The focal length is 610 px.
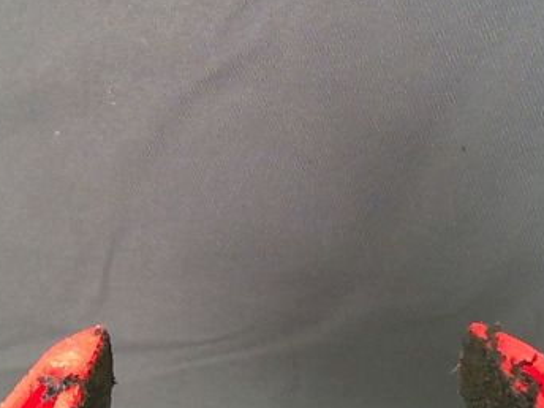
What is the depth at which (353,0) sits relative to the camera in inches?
7.63

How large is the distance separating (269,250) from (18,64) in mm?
106

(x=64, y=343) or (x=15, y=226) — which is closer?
(x=64, y=343)

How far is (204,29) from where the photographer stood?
196 millimetres

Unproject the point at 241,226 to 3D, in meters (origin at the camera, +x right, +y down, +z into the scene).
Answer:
(-0.011, 0.008, 0.214)

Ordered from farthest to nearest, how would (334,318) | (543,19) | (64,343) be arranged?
(334,318) → (543,19) → (64,343)

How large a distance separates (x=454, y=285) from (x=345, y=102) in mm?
76

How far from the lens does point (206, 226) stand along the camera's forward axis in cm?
21.4

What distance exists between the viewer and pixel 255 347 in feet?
0.745

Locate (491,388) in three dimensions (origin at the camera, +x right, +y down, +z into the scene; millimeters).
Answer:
(31, 26, 89)

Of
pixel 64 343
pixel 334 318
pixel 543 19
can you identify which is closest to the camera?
pixel 64 343

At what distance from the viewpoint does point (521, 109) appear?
203mm

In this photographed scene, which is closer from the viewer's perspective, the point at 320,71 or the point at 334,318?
the point at 320,71

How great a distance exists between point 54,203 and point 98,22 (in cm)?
6.4

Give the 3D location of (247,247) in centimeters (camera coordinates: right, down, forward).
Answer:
(-0.9, 1.5, 21.6)

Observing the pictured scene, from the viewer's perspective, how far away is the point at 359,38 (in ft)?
0.647

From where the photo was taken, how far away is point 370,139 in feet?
0.676

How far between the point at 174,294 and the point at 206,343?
0.023m

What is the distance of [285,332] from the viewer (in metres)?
0.225

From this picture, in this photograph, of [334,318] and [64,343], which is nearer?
[64,343]

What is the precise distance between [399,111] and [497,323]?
0.086 metres

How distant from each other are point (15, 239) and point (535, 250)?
7.25 inches

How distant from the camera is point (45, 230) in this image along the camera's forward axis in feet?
0.703
